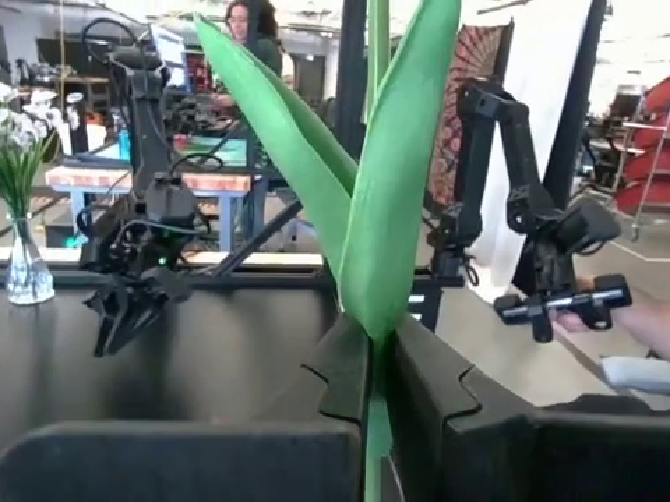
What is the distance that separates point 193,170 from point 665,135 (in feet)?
13.07

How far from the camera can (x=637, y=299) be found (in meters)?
0.67

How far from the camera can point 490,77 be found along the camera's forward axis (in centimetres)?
325.7

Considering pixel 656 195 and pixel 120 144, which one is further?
pixel 656 195

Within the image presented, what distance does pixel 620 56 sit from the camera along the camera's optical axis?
395.3 cm

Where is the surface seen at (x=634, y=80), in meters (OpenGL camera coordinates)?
(2.629, 1.502, -3.945)

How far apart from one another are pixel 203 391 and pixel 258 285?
337mm

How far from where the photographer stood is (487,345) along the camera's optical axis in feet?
8.49

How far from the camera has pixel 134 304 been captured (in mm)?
555

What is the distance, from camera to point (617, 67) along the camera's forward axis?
3995mm

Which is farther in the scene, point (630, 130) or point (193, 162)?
point (630, 130)

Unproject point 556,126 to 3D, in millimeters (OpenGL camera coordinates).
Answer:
(1188, 671, -2422)

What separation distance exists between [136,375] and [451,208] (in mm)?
641

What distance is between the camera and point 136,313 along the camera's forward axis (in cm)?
55.8

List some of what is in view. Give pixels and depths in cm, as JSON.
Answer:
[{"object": "long leaves", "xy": [395, 181], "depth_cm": 9.0}]

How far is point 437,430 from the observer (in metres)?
0.06

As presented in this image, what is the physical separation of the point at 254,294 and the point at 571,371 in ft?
7.08

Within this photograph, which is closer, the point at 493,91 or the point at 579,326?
the point at 579,326
